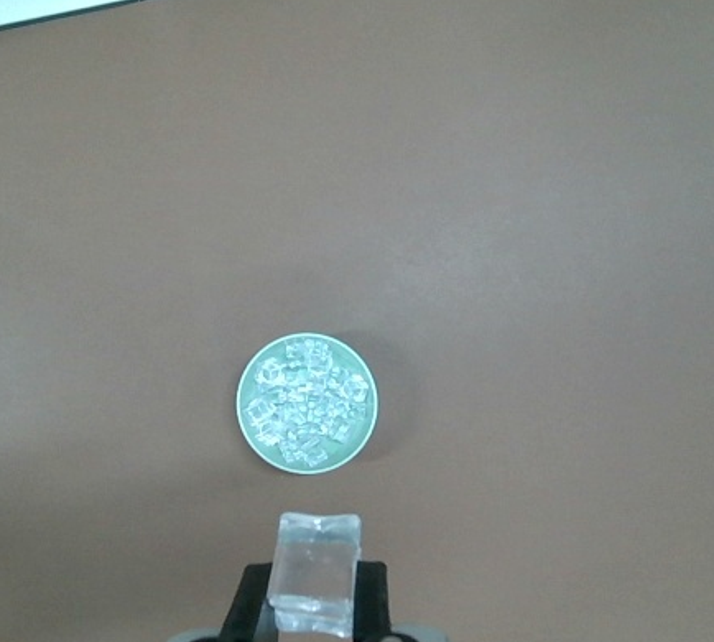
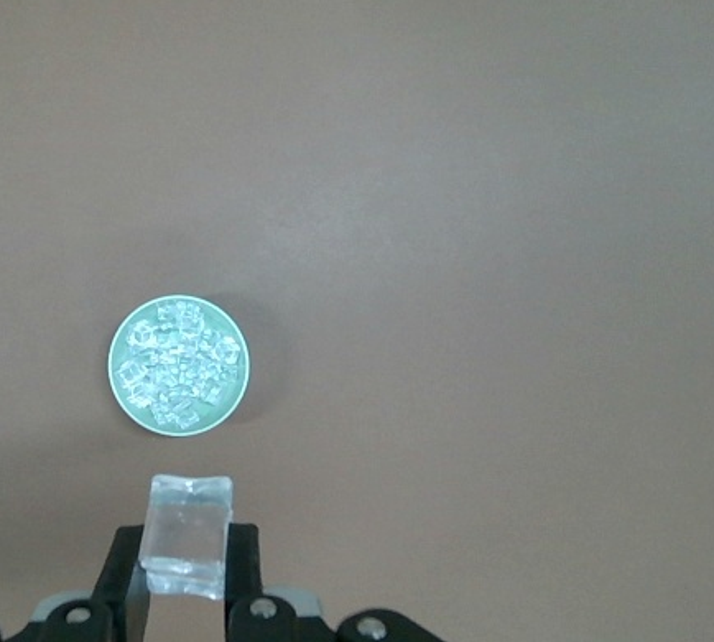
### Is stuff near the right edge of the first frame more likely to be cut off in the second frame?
no

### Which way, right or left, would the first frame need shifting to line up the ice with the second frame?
left

